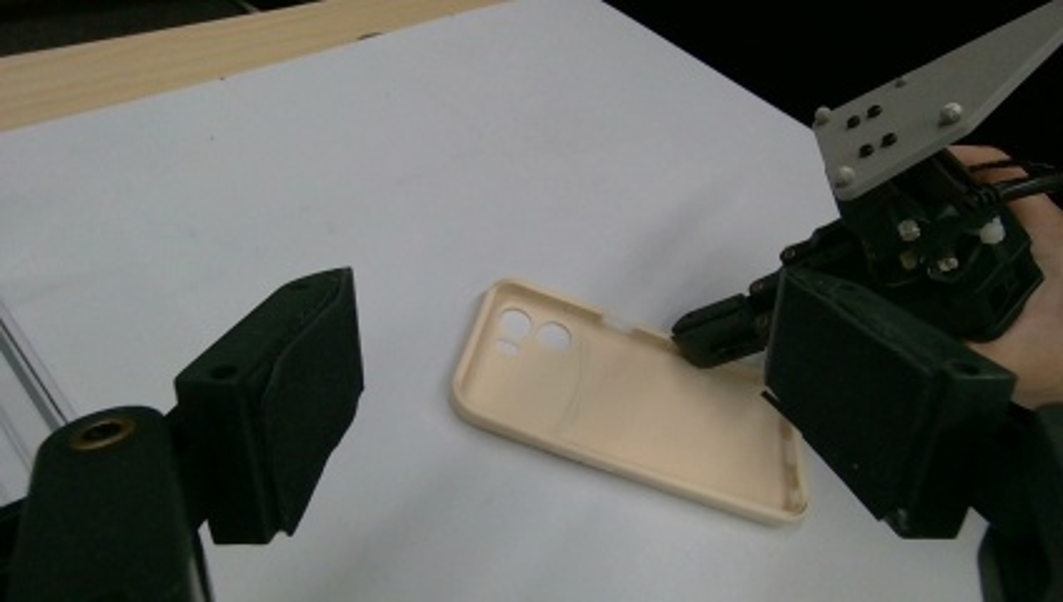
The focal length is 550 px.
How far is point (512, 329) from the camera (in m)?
0.27
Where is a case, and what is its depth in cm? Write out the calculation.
Pixel: (628, 407)
Endpoints: (466, 343), (798, 458)
Size in the image = √((798 - 466)² + (458 - 343)²) = 351 px
Actual size ≈ 17.1 cm
Distance from the camera = focal length · actual size / size in the image = 550 · 17.1 / 351 = 26.8 cm
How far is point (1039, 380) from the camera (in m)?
0.20
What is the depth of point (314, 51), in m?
0.41
